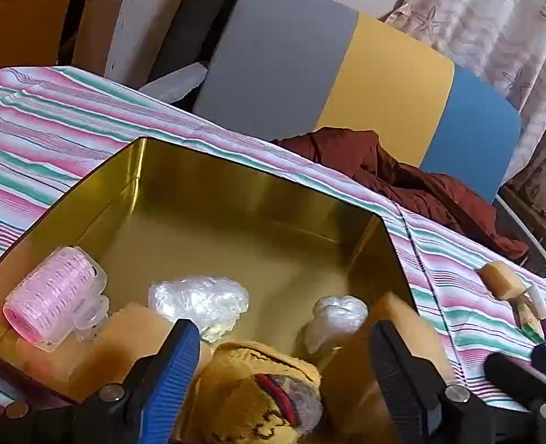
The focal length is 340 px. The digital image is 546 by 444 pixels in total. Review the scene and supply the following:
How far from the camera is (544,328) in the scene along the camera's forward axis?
1.307ft

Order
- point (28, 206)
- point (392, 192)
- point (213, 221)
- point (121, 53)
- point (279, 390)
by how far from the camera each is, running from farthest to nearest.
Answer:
point (121, 53)
point (392, 192)
point (213, 221)
point (28, 206)
point (279, 390)

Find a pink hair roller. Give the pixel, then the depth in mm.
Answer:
[52,296], 165 mm

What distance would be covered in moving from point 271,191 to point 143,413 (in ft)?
0.99

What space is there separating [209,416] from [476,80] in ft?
4.30

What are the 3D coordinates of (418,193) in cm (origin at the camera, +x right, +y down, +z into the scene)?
(31.2, -6.4, 69.0)

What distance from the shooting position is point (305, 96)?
100.0cm

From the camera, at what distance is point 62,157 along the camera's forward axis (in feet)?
1.11

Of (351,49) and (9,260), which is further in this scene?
(351,49)

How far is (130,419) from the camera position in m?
0.07

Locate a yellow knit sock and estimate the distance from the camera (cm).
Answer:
(258, 408), 13.1 cm

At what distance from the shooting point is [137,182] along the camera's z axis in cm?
34.8

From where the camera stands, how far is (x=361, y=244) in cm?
36.9

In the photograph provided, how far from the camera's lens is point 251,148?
1.701 ft

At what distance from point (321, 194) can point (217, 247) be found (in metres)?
0.12

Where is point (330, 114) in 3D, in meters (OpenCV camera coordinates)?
(0.177, -0.335, 1.014)

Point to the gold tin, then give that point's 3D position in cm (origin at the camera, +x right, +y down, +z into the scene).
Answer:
[235, 201], at (-4.0, -2.2, 36.4)

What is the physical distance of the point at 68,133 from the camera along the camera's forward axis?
384 millimetres

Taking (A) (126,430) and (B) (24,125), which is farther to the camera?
(B) (24,125)

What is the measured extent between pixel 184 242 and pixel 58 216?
0.392 feet
